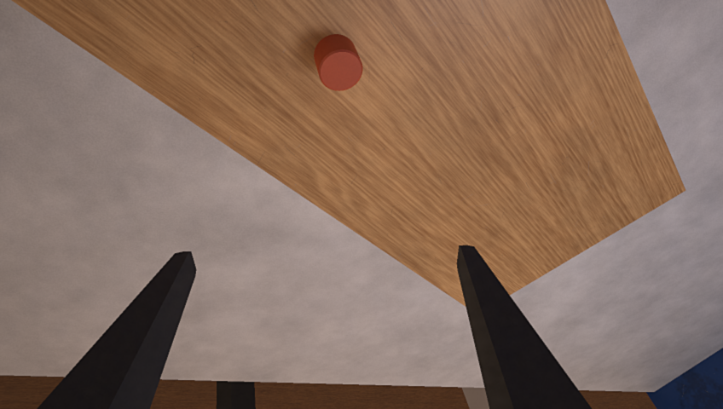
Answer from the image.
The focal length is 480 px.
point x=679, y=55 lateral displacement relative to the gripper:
222 mm to the right
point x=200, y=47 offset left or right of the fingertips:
72 mm to the left
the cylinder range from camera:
245 mm
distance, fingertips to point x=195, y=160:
193 mm
